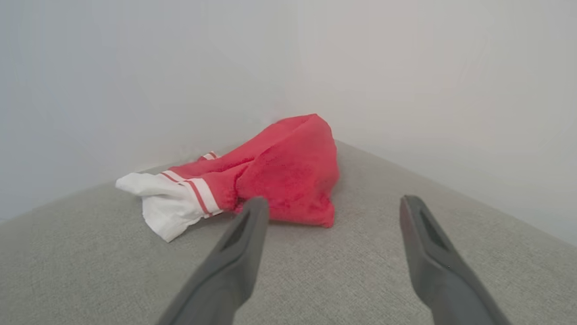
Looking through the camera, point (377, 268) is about 0.27 m away.
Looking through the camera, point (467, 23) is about 0.41 m away.
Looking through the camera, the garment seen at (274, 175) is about 0.31 m away.
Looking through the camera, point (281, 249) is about 0.30 m away.
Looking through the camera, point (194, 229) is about 0.34 m away.
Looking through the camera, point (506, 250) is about 0.28 m away.
